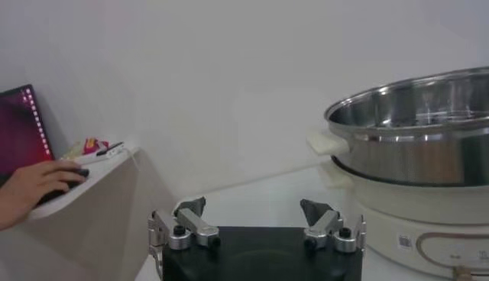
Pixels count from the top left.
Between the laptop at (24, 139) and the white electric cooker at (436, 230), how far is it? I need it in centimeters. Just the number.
100.1
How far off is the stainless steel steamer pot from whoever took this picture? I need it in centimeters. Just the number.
26.6
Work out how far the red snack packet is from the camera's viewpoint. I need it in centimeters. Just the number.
71.3
